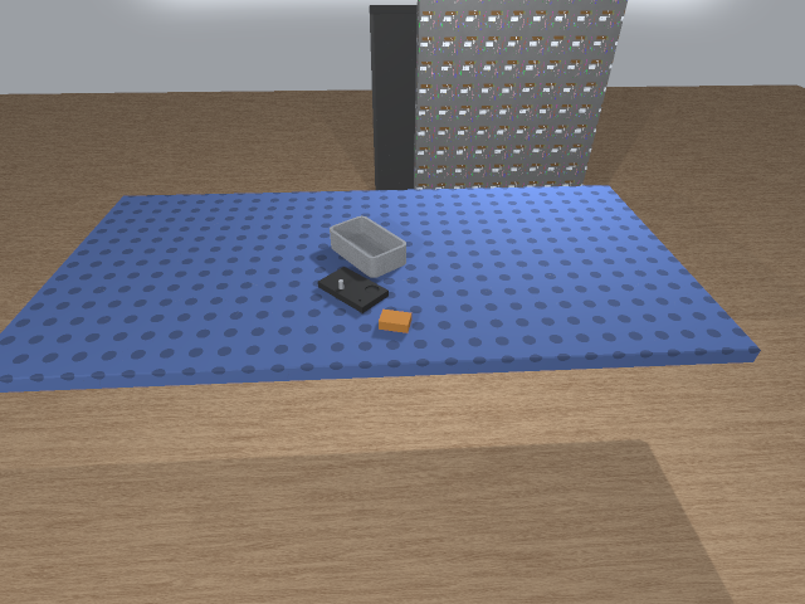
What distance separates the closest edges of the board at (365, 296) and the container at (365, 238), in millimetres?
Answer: 20 millimetres
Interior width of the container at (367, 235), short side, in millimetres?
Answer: 76 millimetres
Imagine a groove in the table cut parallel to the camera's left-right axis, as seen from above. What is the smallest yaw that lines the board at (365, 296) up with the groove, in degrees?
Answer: 41 degrees
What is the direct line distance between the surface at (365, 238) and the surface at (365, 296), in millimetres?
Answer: 207 millimetres
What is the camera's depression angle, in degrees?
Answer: 38 degrees
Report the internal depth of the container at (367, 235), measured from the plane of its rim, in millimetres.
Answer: 37 millimetres
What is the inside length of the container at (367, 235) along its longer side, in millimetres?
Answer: 138 millimetres
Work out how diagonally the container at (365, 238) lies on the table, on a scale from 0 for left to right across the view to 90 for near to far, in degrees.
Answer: 51 degrees
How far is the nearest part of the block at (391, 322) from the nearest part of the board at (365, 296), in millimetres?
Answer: 31 millimetres
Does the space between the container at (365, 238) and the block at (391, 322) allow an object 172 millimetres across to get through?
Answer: no
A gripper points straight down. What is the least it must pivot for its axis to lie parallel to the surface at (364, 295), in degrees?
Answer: 86 degrees
